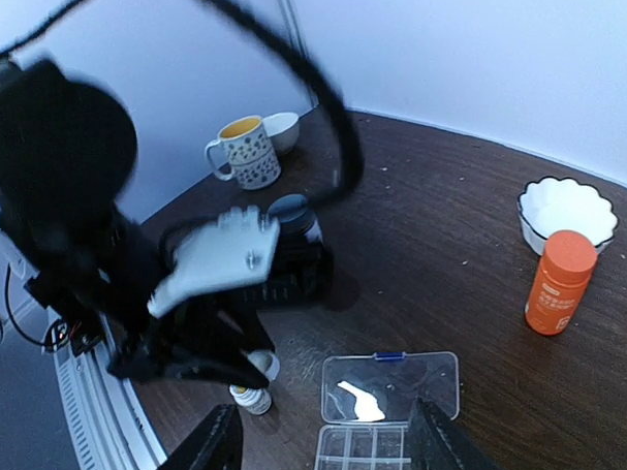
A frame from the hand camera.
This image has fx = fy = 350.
What's the camera depth reading for the point at column 504, row 370?

The point at column 504, row 370 sits about 29.6cm away.

Report the depth value at the point at column 355, row 47.

The depth is 72.2cm.

Depth reading at the point at column 439, row 216?

Somewhere near 48.1cm.

